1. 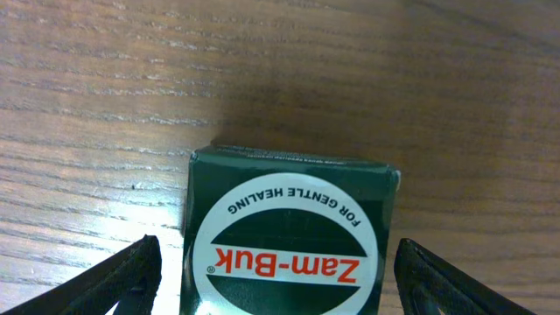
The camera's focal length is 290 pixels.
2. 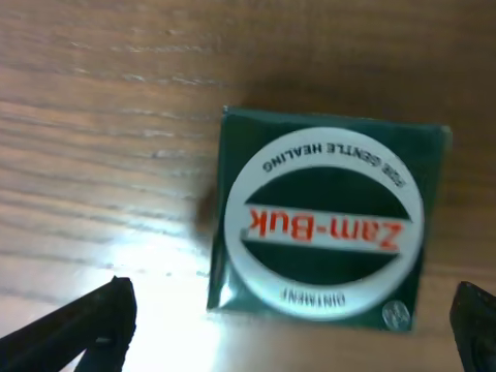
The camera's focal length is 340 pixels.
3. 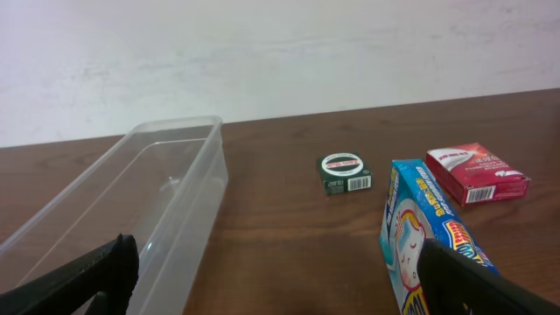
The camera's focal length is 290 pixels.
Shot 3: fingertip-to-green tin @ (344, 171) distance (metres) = 0.29
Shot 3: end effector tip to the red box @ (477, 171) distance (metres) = 0.33
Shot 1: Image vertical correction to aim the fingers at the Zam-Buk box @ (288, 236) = up
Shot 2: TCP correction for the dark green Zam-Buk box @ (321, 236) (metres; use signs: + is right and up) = (+0.01, +0.02)
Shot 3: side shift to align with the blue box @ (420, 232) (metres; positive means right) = +0.10
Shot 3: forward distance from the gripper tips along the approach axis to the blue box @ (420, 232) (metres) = 0.08
